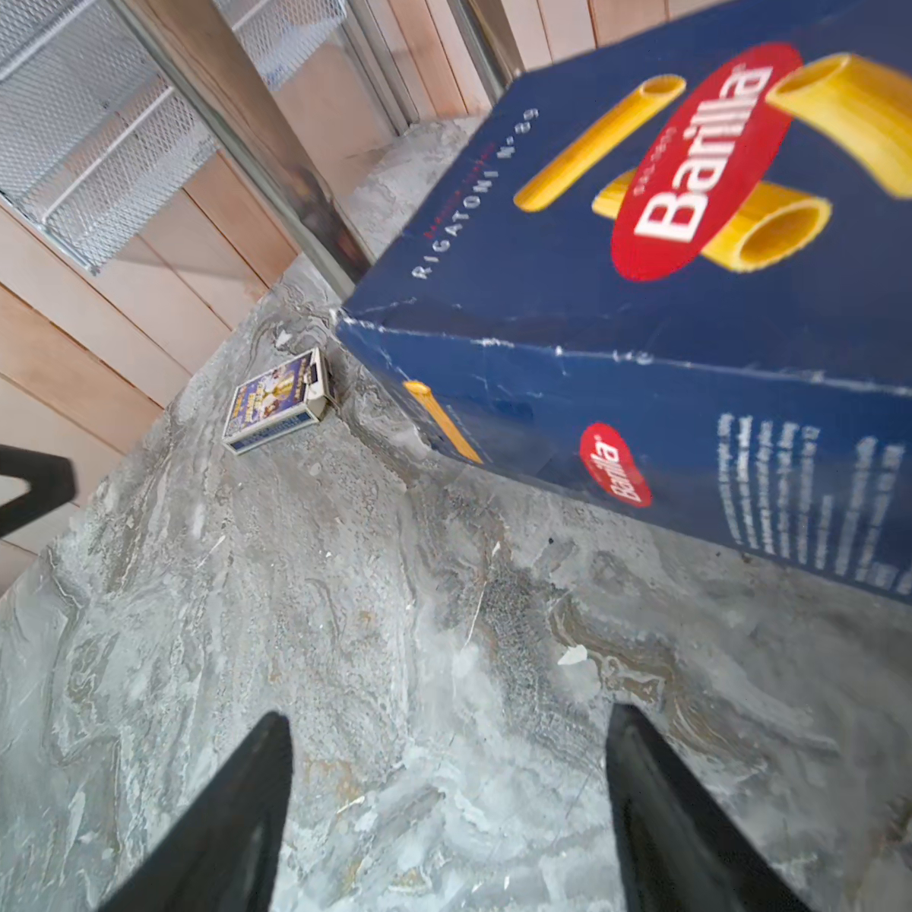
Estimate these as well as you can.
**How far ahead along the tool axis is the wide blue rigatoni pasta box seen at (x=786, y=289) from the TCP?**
approximately 3.8 centimetres

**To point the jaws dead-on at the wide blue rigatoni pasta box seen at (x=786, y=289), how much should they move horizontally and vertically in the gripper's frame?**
6.8 centimetres to the right / 6.9 centimetres up

